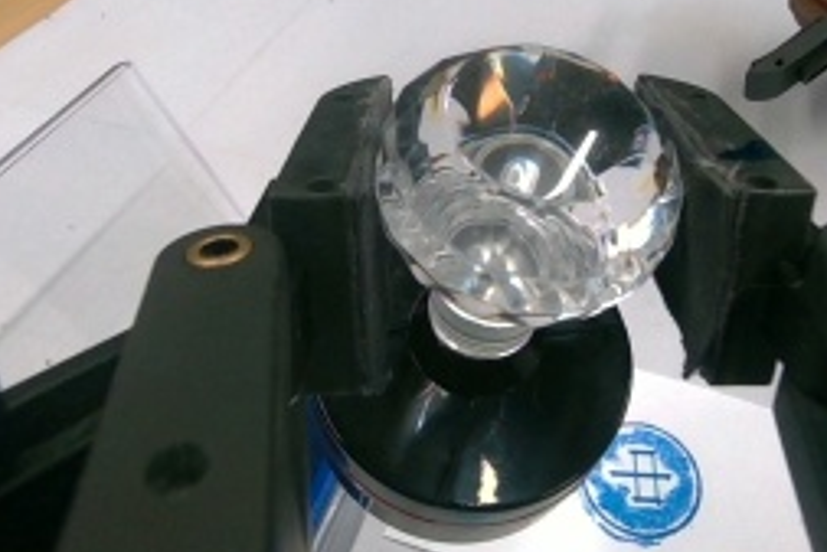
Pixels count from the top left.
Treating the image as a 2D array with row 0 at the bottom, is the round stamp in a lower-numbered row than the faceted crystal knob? yes
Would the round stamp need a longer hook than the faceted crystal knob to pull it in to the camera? yes
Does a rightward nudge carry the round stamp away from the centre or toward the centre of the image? away from the centre
